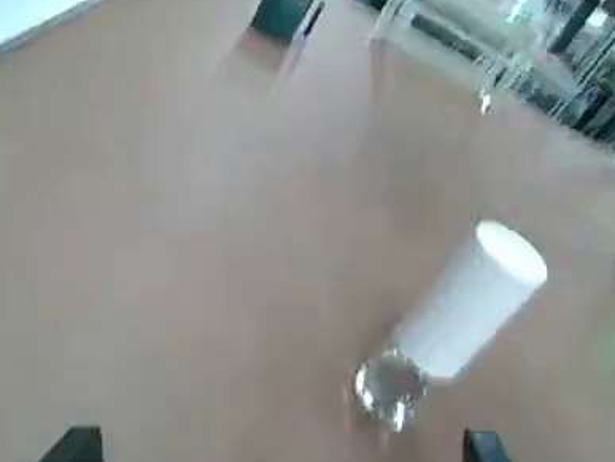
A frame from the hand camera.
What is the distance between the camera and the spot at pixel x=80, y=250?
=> 0.506 metres.
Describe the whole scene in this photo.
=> A smooth brown surface fills most of the view, with a white cylinder and a shiny, clear, rounded object close together at the lower right. A dark green object sits near the top edge, and there is blurry clutter in the upper right corner. Two dark gripper tips show at the bottom edge.
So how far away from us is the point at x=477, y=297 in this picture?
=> It's about 0.435 metres away.
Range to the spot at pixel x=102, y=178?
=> The depth is 0.591 metres.
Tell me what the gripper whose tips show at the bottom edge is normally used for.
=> It is used for grasping and holding objects so they can be picked up or moved.
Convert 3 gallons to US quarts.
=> 3 US gallons equal 12 US quarts.
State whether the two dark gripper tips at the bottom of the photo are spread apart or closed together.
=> Spread apart
